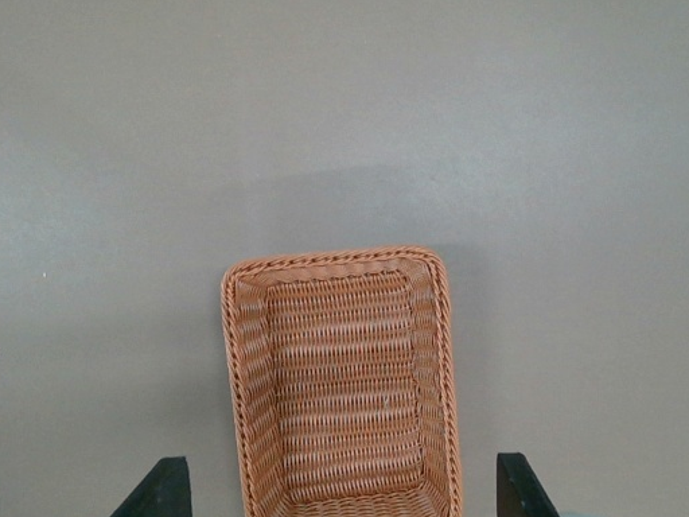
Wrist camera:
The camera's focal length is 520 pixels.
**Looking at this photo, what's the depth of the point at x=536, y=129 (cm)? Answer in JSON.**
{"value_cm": 58.9}

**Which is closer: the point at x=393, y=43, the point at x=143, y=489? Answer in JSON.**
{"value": "point at x=143, y=489"}

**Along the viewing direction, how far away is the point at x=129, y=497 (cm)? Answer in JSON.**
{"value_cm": 12.7}

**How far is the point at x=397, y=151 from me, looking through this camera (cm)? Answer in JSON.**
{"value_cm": 60.2}

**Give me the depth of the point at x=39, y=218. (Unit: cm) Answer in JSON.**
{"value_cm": 64.0}

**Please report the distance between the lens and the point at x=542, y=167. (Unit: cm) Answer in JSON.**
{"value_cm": 59.1}

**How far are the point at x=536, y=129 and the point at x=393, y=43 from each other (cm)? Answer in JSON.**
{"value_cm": 19.0}

